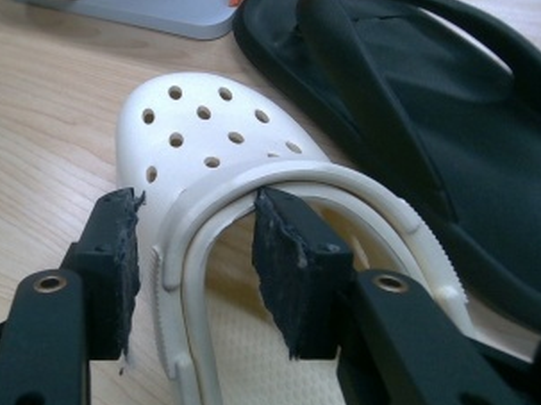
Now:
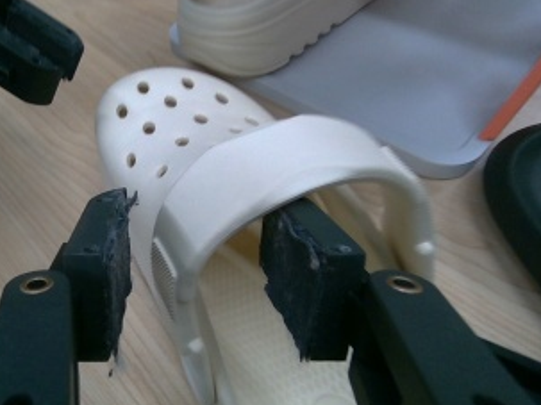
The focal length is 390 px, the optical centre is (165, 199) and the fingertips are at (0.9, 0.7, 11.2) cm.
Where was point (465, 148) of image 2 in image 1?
[221, 12]
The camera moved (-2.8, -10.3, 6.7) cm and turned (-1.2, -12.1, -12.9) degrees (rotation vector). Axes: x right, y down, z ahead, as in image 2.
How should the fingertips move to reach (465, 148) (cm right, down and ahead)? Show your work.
In image 1: (221, 12)
Lens distortion: small
Without the rotation = (221, 12) rotated by (1.2, 12.1, 12.9) degrees = (355, 17)
Disparity in y = 17 − 148 = -131 px
Pixels from centre = 17 − 199 = -182 px
Depth = (focal length × move down − pixels from centre × move ahead) / disparity = (390 × (-10.3) − (-182) × 6.7) / (-131) = (-4017 − (-1219.4)) / (-131) = -2797.6 / (-131) = 21.4 cm
Right of the camera ≈ 16.7 cm
Down from the camera ≈ -2.8 cm
Offset = (right, down, depth) − fingertips = (16.7, -2.8, 21.4) − (0.9, 0.7, 11.2) = (15.8, -3.5, 10.2) cm
Would closing now pinch that exact spot? no
